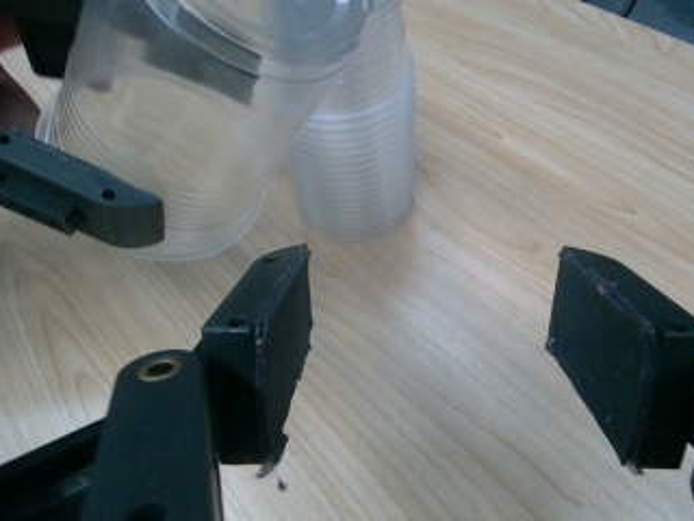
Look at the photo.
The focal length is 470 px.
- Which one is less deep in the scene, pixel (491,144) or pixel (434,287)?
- Pixel (434,287), by the look of it.
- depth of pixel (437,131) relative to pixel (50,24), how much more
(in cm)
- 15.9 cm farther.
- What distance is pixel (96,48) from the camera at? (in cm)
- About 11.0 cm.
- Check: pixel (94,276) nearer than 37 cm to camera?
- Yes.
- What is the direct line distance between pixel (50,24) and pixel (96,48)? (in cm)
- Estimated: 7.6 cm.
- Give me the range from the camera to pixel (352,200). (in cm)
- 24.9 cm.
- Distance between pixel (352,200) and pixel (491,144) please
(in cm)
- About 12.3 cm apart.
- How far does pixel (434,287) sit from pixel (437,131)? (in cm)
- 12.7 cm or so.
